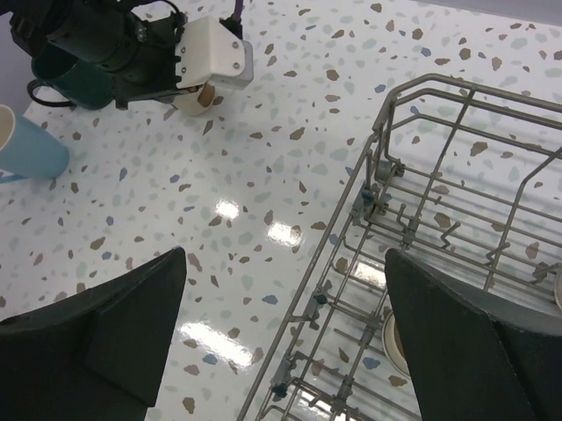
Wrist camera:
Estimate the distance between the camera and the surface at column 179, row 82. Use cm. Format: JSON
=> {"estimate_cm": 33.8}
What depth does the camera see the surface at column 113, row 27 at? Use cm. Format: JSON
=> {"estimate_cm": 27.7}
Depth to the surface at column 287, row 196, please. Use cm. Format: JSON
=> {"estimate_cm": 45.4}
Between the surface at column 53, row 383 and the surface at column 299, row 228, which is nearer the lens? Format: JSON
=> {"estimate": "surface at column 53, row 383"}
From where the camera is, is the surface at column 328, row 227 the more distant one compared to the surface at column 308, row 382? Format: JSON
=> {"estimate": false}
